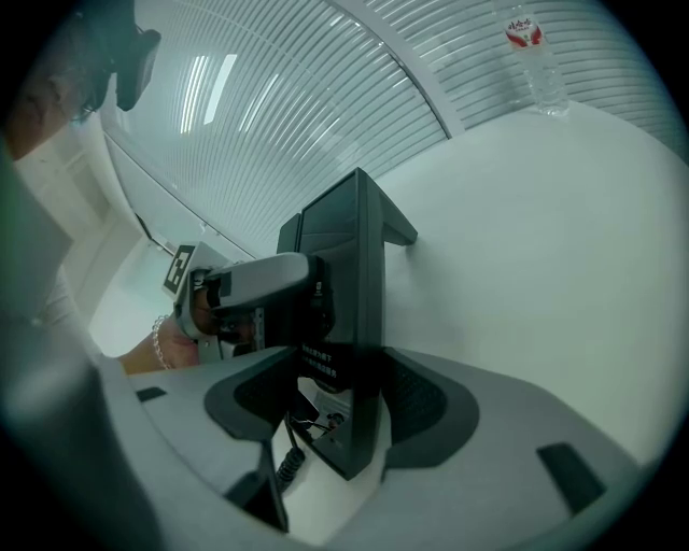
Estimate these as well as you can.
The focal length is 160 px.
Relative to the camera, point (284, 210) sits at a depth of 0.592 m.
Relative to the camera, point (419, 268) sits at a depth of 0.167 m.
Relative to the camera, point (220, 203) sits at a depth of 0.638 m.
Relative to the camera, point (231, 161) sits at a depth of 0.449 m.
